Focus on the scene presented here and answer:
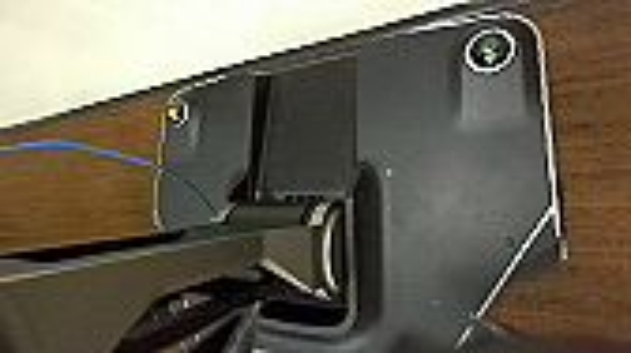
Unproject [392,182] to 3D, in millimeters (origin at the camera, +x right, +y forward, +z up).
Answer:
(103, 449, -8)

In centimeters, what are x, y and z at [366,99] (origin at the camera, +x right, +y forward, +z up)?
(7.3, 48.3, 11.0)

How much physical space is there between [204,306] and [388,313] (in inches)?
9.31

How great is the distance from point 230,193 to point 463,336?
38.9 centimetres

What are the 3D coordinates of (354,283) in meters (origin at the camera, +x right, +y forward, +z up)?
(0.050, 0.424, -0.134)

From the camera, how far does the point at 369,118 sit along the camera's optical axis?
0.48 metres

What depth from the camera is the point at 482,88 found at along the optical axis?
416 millimetres

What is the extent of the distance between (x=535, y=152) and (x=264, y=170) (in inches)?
15.45

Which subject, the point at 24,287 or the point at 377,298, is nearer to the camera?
the point at 24,287

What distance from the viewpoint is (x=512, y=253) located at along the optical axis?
14.99 inches

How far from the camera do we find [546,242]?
372 millimetres

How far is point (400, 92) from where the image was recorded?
46.3cm

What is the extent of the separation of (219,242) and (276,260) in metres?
0.08

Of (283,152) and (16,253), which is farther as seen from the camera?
(283,152)

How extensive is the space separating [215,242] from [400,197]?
0.25 m

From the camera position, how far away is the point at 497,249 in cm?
38.8

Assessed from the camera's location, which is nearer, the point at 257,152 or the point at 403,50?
the point at 403,50

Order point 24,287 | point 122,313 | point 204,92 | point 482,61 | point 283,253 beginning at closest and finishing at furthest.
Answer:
1. point 24,287
2. point 122,313
3. point 283,253
4. point 482,61
5. point 204,92

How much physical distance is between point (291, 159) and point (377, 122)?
0.17 meters

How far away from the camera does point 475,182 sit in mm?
409

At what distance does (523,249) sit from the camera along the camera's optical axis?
37.5 centimetres

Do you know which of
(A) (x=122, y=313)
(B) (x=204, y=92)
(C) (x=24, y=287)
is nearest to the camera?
(C) (x=24, y=287)

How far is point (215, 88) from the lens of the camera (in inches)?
24.77
